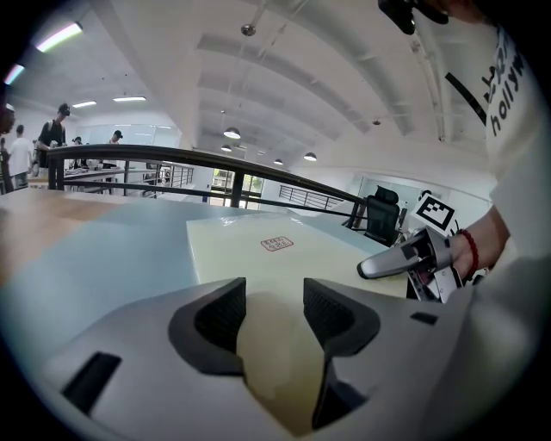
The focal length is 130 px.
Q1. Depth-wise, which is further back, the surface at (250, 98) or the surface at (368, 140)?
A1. the surface at (368, 140)

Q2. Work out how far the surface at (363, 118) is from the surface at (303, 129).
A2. 2.14 metres

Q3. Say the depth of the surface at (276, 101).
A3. 3.06 metres

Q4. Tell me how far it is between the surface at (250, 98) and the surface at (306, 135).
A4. 2.61 metres

